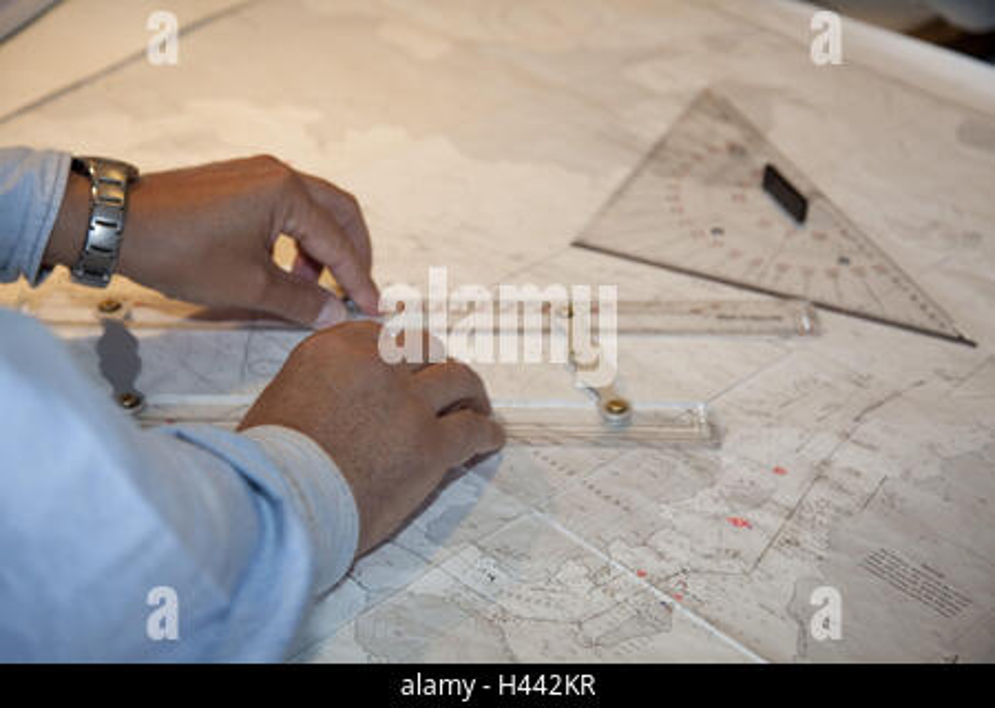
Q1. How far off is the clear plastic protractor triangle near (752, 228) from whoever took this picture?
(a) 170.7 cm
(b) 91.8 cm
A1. (b)

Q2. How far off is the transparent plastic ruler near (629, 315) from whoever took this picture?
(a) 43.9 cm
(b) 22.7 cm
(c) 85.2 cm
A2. (c)

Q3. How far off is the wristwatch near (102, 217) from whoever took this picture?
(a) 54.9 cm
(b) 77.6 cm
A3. (b)

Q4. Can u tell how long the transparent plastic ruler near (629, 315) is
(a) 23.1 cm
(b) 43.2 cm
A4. (b)

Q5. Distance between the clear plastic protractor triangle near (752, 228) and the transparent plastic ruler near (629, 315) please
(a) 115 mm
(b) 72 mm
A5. (a)

